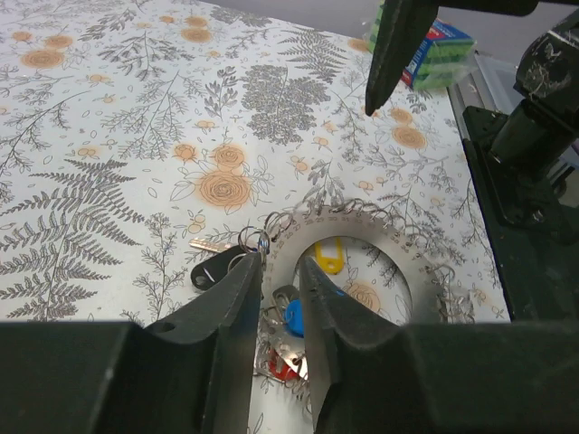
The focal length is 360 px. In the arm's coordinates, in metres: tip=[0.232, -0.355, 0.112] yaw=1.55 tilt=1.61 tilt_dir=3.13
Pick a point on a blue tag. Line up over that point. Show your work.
Blue tag: at (292, 312)
Where the gripper would land: (257, 349)
Gap right in the picture: about 0.021 m
Gap up in the picture: about 0.023 m
Picture right, in the arm's axes = (cos(yaw), sin(yaw)) = (cos(1.55), sin(1.55)) = (0.021, 1.000)
Picture up, in the arm's axes = (-sin(yaw), cos(yaw)) = (-1.000, 0.021)
Move = gap right * picture right + gap up * picture up = 0.021 * (0.021, 1.000) + 0.023 * (-1.000, 0.021) = (-0.023, 0.021) m
New position = tip + move = (0.232, -0.355) + (-0.023, 0.021) = (0.209, -0.334) m
Distance to move = sqrt((-0.023)^2 + 0.021^2) = 0.031 m
Already lined up (within 0.02 m)? 0.031 >= 0.02, so no
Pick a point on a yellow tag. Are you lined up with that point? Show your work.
Yellow tag: at (332, 266)
Where the gripper would land: (257, 349)
Gap right in the picture: about 0.052 m
Gap up in the picture: about 0.066 m
Picture right, in the arm's axes = (cos(yaw), sin(yaw)) = (cos(1.55), sin(1.55)) = (0.021, 1.000)
Picture up, in the arm's axes = (-sin(yaw), cos(yaw)) = (-1.000, 0.021)
Move = gap right * picture right + gap up * picture up = 0.052 * (0.021, 1.000) + 0.066 * (-1.000, 0.021) = (-0.065, 0.053) m
New position = tip + move = (0.232, -0.355) + (-0.065, 0.053) = (0.167, -0.302) m
Distance to move = sqrt((-0.065)^2 + 0.053^2) = 0.084 m
Lined up (within 0.02 m)? 0.084 >= 0.02, so no
